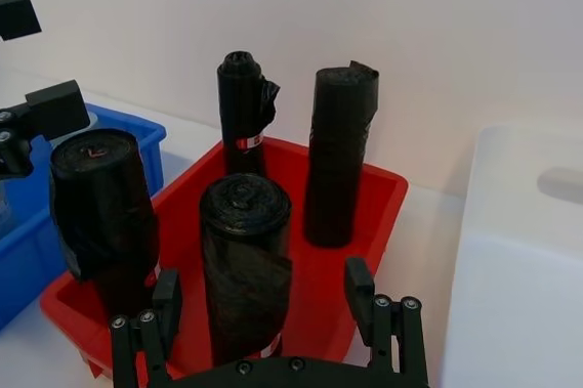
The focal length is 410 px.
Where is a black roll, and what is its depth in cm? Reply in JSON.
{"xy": [344, 91], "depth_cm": 29.0}
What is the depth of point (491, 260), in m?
0.354
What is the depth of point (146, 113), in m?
0.601
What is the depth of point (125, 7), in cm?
53.3
